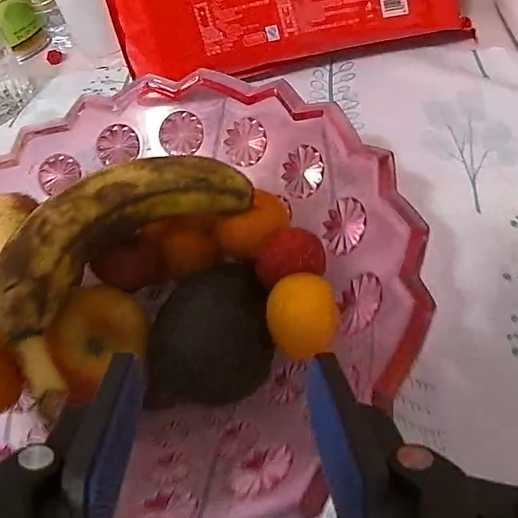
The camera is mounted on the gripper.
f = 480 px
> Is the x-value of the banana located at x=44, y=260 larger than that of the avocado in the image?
no
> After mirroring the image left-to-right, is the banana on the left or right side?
right
